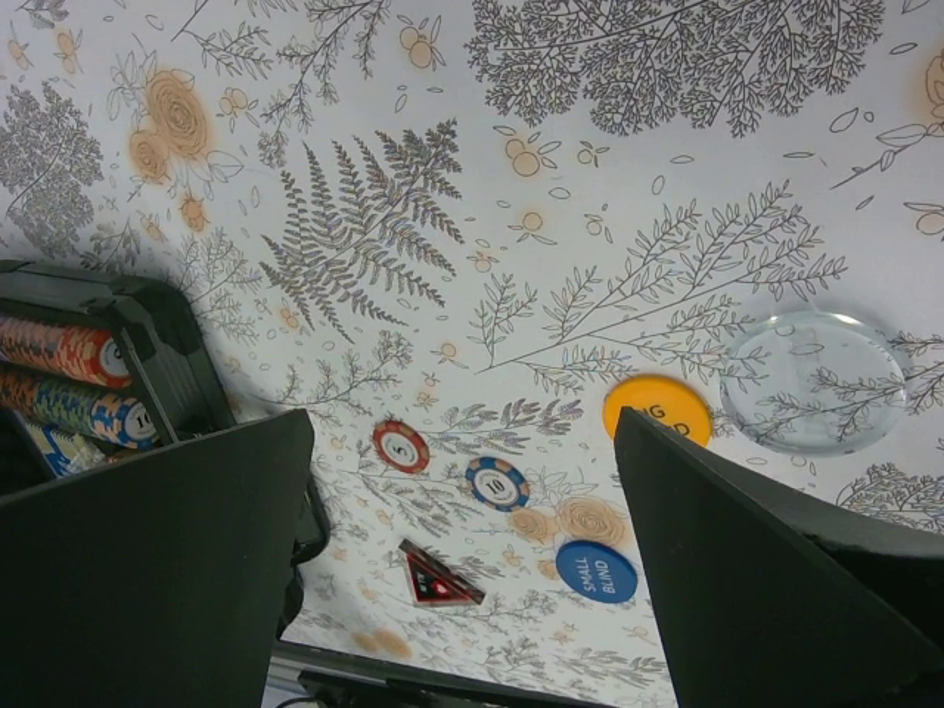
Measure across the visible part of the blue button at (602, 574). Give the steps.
Real size ≈ 4.8 cm
Edges: (558, 552), (634, 590)
Size in the image = sqrt((634 - 558)^2 + (590 - 552)^2) = 85 px
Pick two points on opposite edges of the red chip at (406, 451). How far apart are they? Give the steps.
Real size ≈ 3.9 cm
Edges: (375, 428), (426, 466)
Size in the image = sqrt((426 - 375)^2 + (466 - 428)^2) = 64 px
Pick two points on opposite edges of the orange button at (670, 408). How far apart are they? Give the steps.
Real size ≈ 4.6 cm
Edges: (605, 404), (710, 412)
Size in the image = sqrt((710 - 605)^2 + (412 - 404)^2) = 105 px
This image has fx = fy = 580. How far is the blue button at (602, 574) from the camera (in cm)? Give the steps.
Depth = focal length * real size / size in the image = 580 * 4.8 / 85 = 32.8 cm
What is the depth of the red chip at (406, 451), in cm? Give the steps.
Depth = focal length * real size / size in the image = 580 * 3.9 / 64 = 35.3 cm
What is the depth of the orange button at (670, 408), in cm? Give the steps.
Depth = focal length * real size / size in the image = 580 * 4.6 / 105 = 25.4 cm
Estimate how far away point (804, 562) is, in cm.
7.1
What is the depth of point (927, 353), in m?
0.204
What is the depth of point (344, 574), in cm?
49.1
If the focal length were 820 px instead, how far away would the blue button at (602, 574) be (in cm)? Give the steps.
Depth = focal length * real size / size in the image = 820 * 4.8 / 85 = 46.3 cm
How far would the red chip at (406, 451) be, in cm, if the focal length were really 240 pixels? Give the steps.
Depth = focal length * real size / size in the image = 240 * 3.9 / 64 = 14.6 cm
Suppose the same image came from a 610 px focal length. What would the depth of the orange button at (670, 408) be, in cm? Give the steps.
Depth = focal length * real size / size in the image = 610 * 4.6 / 105 = 26.7 cm
